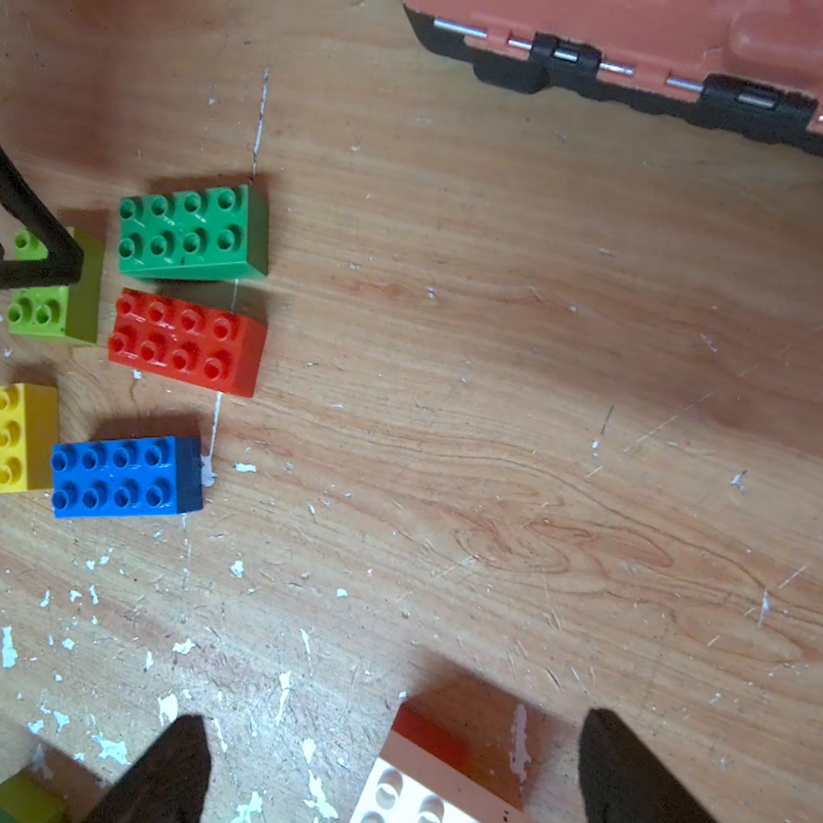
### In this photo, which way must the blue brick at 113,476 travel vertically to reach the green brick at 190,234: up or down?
up

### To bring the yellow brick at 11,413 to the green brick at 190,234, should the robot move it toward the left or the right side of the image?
right

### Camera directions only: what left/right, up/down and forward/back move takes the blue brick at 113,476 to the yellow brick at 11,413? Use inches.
2.3 inches left, 1.1 inches up and 0.6 inches forward

